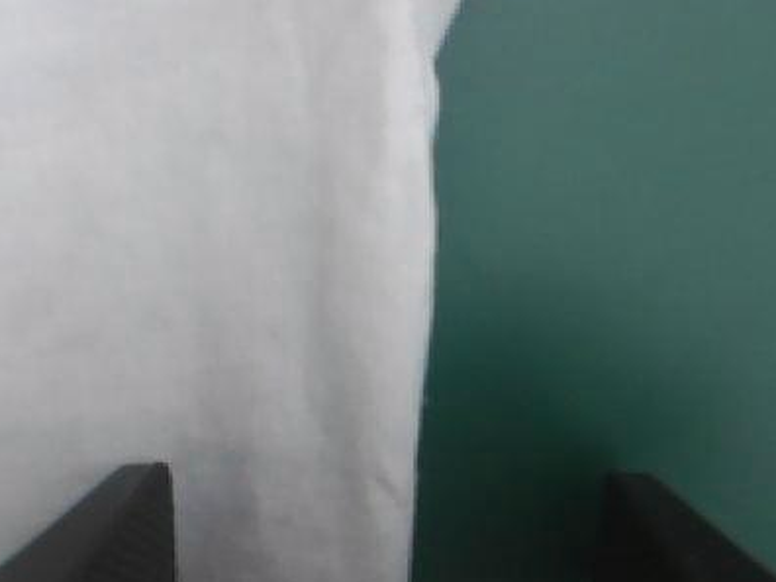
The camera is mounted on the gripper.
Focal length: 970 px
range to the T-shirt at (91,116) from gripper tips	6.5 centimetres
